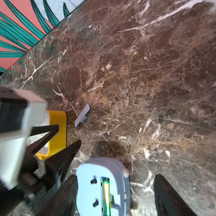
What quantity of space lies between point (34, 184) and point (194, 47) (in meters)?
0.249

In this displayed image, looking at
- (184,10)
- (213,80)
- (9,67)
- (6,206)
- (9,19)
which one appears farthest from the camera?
(9,67)

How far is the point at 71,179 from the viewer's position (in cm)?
8.5

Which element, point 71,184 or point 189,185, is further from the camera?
point 189,185

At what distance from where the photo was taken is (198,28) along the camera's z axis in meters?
0.158

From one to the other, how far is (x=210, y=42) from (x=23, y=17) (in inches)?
18.73

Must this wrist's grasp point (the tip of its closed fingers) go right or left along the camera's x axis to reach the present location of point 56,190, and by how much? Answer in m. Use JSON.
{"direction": "left", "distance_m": 0.068}

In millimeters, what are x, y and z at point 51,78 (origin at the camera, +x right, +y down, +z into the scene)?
(-160, -79, 360)

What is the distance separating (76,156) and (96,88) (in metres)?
0.151

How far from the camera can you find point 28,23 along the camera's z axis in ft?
1.308

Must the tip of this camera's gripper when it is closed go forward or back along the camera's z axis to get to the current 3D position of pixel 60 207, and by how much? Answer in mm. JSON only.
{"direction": "back", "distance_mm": 28}

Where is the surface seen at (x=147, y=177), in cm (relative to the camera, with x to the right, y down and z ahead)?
(6.1, 10.0, 18.1)

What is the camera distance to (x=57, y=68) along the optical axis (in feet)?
1.132

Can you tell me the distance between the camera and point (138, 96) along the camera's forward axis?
0.657 ft

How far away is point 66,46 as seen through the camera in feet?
1.078

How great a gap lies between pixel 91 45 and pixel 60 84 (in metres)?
0.131

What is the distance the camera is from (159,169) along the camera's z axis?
0.172 meters

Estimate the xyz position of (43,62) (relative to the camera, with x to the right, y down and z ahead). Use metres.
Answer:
(-0.202, -0.134, 0.396)

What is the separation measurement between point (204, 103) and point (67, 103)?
275mm

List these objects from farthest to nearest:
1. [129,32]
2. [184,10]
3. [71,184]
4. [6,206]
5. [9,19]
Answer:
[9,19], [129,32], [184,10], [6,206], [71,184]

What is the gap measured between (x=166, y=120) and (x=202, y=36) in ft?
0.370

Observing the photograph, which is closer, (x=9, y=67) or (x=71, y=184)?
(x=71, y=184)

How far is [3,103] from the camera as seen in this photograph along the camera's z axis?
9.8 centimetres

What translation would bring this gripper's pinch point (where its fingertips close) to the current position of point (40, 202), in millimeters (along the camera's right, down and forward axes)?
(-77, 41, 36)

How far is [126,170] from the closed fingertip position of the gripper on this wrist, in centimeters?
10.6

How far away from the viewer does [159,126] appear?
0.177m

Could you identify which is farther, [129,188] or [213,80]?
[129,188]
